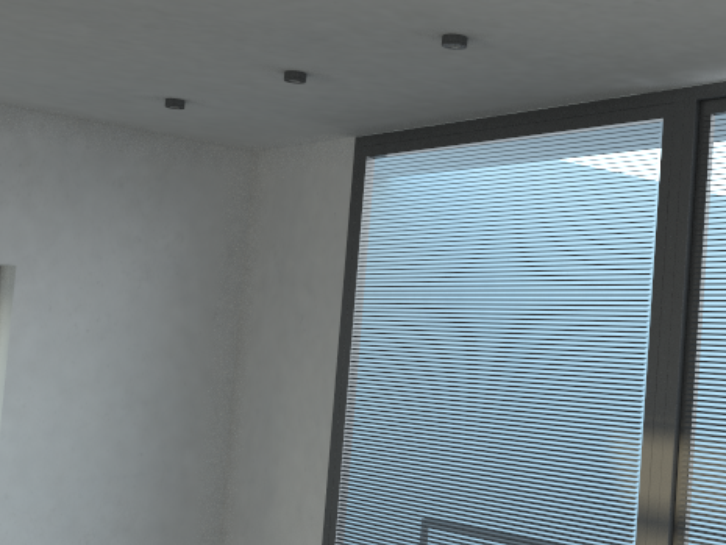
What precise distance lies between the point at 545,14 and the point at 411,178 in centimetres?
207

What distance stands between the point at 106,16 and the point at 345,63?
32.5 inches

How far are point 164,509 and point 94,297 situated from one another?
3.54 ft

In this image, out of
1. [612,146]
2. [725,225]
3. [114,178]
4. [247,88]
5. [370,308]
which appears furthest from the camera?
[114,178]

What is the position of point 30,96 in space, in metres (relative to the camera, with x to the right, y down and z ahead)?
(-1.40, -0.75, 6.04)

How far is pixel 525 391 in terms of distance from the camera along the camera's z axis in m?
5.21

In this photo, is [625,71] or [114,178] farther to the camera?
[114,178]

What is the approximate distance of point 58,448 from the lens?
6471mm

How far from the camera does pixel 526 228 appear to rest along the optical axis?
528cm

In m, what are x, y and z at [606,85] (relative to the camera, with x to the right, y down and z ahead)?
(0.85, -0.65, 4.78)

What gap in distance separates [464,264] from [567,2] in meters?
1.95

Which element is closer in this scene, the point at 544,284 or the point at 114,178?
the point at 544,284

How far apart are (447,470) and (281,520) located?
1252 mm

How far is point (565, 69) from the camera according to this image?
15.1 ft

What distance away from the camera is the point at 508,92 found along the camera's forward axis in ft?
16.6

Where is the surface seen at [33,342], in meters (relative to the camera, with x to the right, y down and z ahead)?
(-1.47, 0.32, 6.41)

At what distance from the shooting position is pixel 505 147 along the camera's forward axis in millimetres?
5472

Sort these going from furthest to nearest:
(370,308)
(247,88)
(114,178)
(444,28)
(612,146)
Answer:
(114,178) > (370,308) > (247,88) > (612,146) > (444,28)

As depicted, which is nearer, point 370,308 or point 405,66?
point 405,66

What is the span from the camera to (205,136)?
6705 millimetres

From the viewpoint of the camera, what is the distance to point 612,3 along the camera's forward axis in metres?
3.77

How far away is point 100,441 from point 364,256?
1540 millimetres

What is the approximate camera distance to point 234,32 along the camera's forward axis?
453cm
